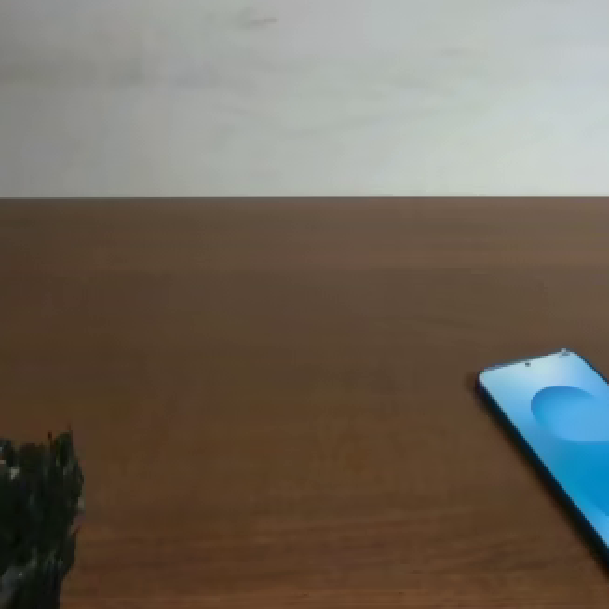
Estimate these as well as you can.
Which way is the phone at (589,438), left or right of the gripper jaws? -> Right
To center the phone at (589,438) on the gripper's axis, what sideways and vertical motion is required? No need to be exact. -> Right: 0.12 m / down: 0.15 m
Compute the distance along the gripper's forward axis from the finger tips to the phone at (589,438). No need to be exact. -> 0.19 m
